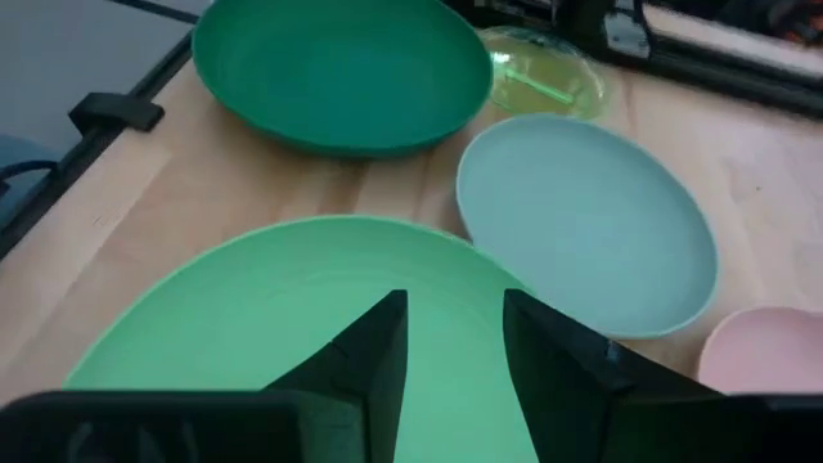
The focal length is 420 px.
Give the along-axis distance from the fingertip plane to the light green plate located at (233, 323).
3.5in

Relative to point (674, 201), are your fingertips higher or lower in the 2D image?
Lower

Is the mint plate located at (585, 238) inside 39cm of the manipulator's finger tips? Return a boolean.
True

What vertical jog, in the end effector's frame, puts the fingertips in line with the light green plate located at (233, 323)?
Down by 2.5in

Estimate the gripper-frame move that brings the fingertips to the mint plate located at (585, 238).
Right by 4.6in, down by 2.2in, forward by 7.5in

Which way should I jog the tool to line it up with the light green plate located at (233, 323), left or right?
Left

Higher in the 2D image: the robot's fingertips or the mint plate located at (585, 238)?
The mint plate located at (585, 238)

